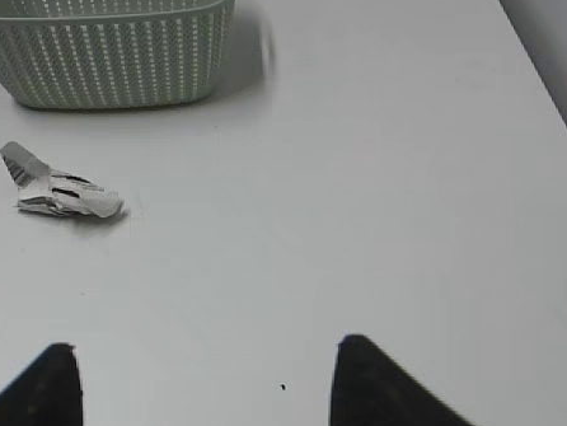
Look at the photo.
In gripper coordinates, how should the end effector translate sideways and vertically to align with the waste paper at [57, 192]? left 9.8 centimetres; down 6.7 centimetres
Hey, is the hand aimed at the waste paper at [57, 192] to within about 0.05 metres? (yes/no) no
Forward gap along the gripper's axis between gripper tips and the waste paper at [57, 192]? approximately 31.6 centimetres
